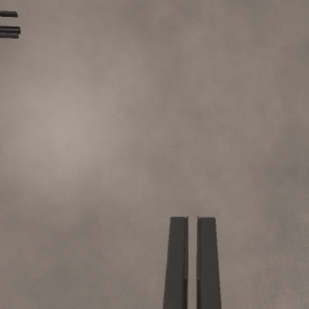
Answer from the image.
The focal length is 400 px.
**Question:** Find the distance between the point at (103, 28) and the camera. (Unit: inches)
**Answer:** Roughly 10.8 inches

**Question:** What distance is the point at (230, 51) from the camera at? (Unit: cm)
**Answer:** Roughly 29.3 centimeters

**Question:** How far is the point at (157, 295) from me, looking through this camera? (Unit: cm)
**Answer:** Roughly 28.4 centimeters

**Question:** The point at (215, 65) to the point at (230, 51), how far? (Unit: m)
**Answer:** Roughly 0.016 meters

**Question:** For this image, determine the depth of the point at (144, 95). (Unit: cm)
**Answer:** Roughly 28.1 centimeters

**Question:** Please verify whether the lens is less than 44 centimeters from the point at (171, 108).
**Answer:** Yes

